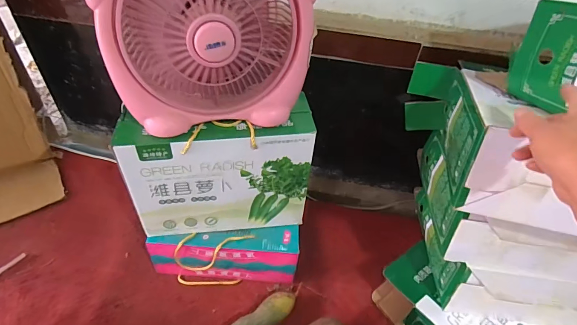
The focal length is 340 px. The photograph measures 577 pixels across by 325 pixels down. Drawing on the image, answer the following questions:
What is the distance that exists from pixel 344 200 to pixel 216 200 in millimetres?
464

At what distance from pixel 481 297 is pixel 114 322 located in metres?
0.80

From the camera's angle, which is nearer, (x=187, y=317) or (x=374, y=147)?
(x=187, y=317)

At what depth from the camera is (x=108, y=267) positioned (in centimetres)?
83.3

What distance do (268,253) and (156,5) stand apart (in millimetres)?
533

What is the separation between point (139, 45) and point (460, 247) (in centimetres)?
65.3

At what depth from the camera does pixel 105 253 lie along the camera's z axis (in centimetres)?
85.7

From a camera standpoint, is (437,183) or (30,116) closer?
(437,183)

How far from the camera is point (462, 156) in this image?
508mm

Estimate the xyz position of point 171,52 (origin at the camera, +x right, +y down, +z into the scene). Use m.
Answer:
(-0.173, -0.163, 0.493)

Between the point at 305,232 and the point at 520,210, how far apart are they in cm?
55.9

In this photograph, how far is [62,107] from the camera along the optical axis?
1.07 m

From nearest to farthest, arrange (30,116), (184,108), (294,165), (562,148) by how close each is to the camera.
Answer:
(562,148) → (184,108) → (294,165) → (30,116)

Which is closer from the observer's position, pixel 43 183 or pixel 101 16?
pixel 101 16

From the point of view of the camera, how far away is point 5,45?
806mm

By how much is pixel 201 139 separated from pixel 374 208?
0.64 meters

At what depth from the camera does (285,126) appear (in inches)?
24.91

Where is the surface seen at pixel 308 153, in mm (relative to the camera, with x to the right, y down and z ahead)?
(37, -16, 653)

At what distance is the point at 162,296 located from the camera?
2.590 feet

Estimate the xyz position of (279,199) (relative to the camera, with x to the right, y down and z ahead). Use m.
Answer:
(-0.021, 0.079, 0.725)

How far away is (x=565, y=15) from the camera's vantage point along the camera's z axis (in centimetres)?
44.5

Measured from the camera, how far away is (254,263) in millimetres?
766

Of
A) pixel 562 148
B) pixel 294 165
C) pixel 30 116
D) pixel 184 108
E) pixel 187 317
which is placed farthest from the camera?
pixel 30 116
